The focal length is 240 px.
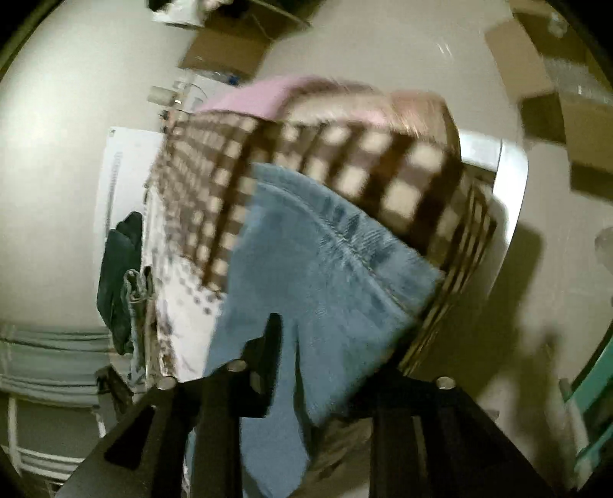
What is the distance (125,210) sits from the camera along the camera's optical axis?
1.27m

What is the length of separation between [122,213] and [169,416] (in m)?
1.77

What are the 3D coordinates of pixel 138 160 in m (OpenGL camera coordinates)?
(-1.118, 0.670, -1.184)

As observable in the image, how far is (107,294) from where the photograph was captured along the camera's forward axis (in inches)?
36.66

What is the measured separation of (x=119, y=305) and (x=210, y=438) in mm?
1340

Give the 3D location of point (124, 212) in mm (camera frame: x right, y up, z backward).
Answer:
(-1262, 335, -1269)

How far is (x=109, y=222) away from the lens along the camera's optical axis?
1.23 m

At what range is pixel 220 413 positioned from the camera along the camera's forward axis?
0.176 feet

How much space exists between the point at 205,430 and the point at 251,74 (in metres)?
1.72

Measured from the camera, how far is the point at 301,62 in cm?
83.1

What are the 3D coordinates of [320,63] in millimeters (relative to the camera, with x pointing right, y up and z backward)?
(64, 848, -749)

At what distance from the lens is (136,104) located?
103.8 cm

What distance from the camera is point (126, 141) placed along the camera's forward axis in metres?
1.08

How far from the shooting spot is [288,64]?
2.952 ft

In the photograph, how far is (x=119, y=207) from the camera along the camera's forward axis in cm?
123.1
